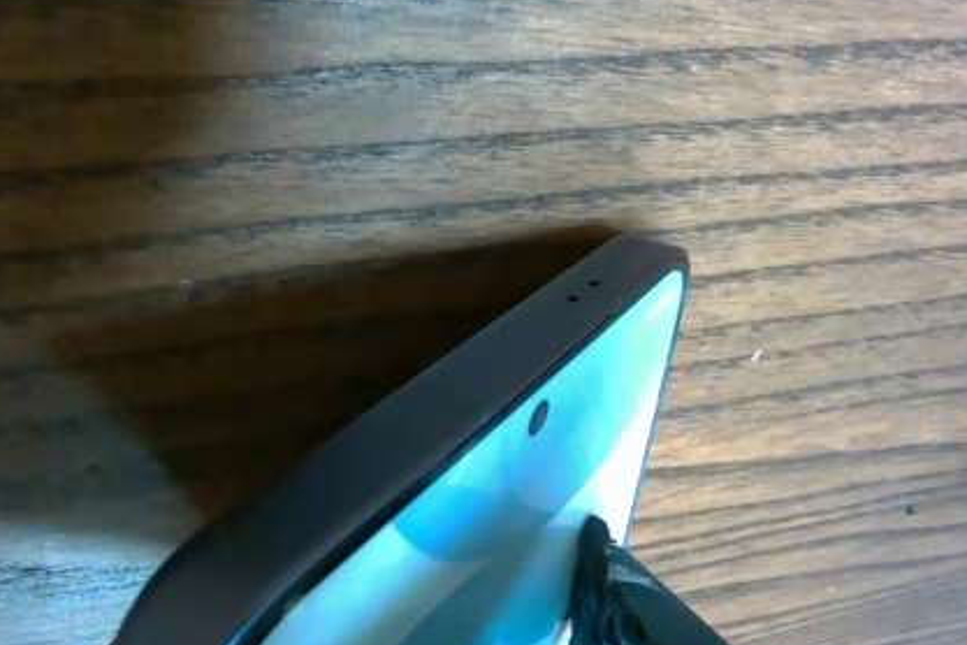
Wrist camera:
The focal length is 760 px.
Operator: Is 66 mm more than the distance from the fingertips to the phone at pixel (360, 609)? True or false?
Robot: True
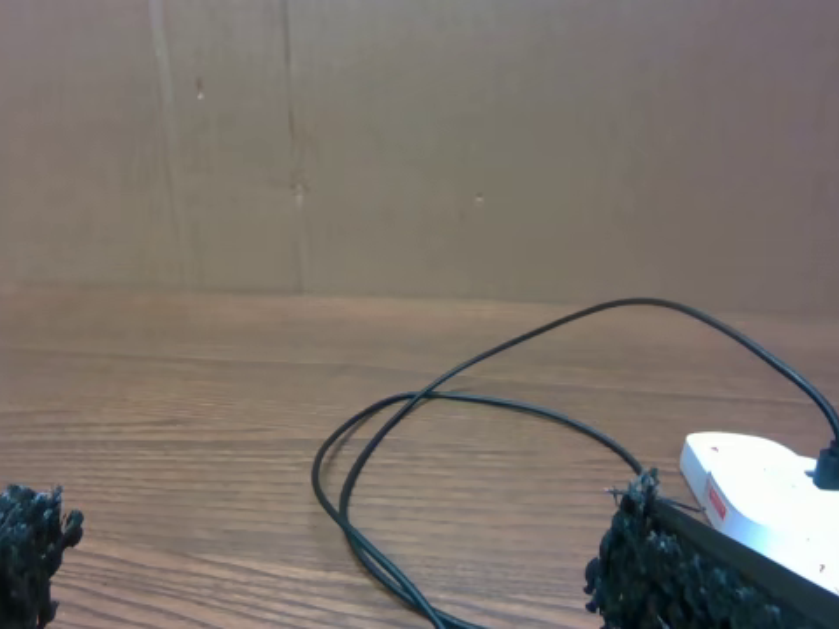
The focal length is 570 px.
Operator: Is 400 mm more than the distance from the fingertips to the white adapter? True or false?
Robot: True
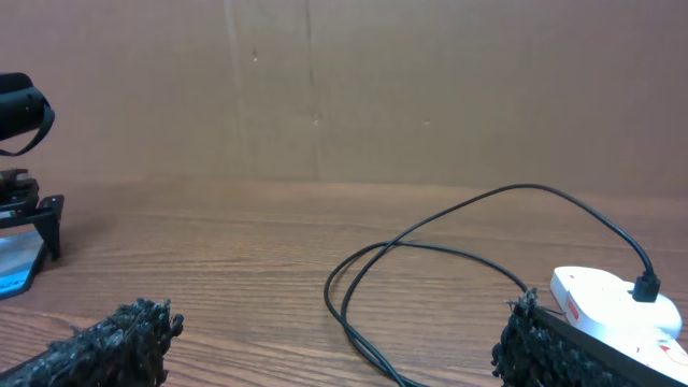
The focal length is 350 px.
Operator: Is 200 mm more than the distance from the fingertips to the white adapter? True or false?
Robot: False
